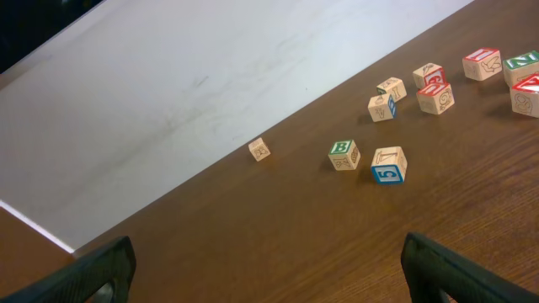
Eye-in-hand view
Would a ruler show the butterfly block located at (x=390, y=163) as wider than 100 mm? Return a boolean. -> false
which one closer to camera, the red-lettered block located at (x=434, y=96) or the butterfly block located at (x=390, y=163)? -> the butterfly block
